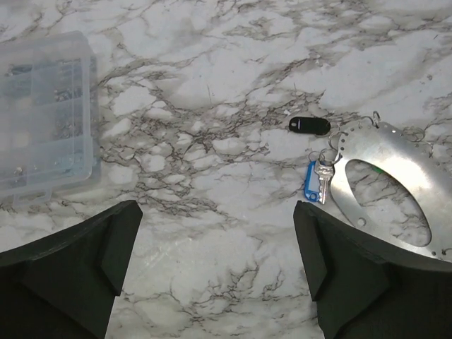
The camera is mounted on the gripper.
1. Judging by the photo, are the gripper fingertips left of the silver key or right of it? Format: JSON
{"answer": "left"}
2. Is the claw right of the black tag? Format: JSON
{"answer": false}
